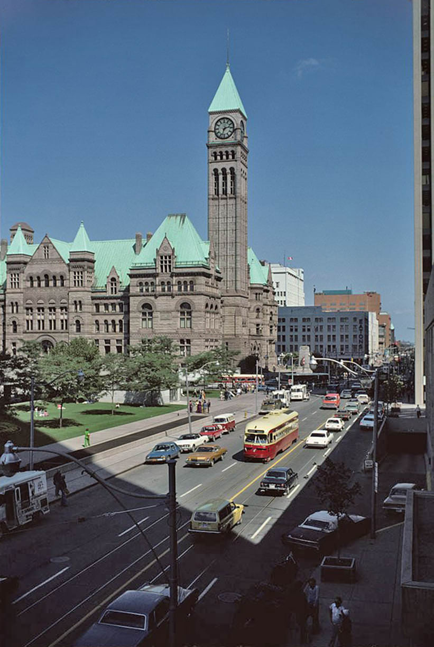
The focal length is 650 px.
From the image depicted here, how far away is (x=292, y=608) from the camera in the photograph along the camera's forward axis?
748 inches

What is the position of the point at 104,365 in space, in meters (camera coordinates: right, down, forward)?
(-12.14, 4.55, 70.19)

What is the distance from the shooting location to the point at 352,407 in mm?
73562

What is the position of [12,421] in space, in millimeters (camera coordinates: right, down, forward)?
(-17705, 8463, 56219)

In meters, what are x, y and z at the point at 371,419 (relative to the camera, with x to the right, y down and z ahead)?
(14.72, 9.12, 61.56)

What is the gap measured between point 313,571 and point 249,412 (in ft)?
164

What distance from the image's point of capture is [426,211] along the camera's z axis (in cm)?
7525

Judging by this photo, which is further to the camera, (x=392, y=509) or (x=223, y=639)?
(x=392, y=509)

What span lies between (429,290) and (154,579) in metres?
20.2

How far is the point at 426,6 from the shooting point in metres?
52.2

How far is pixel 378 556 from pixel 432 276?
42.6ft

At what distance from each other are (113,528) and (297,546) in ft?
27.3

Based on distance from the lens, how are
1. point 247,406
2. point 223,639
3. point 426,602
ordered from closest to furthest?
point 426,602, point 223,639, point 247,406

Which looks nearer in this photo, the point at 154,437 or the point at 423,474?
the point at 423,474

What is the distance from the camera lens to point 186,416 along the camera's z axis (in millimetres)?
66625

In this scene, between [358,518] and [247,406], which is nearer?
[358,518]

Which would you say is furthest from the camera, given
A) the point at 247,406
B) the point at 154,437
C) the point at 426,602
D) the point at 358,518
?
the point at 247,406

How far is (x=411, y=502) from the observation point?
1878 cm

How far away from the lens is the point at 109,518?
2998 cm

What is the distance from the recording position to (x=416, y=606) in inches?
485

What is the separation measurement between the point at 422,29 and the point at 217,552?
69.4 m

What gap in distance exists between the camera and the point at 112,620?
16812 millimetres

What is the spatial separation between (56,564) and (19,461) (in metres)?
12.1
